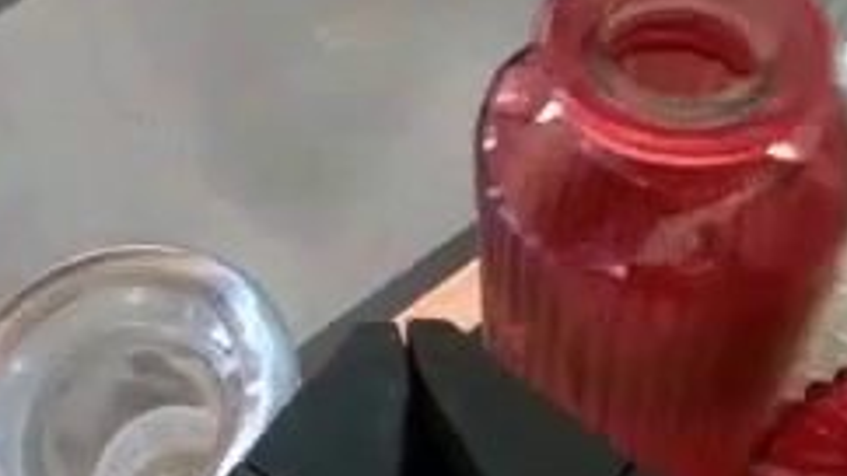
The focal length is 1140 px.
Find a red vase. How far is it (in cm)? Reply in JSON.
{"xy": [670, 162], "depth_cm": 13.2}
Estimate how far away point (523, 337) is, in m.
0.16
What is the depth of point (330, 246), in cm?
140.7
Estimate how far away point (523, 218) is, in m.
0.14
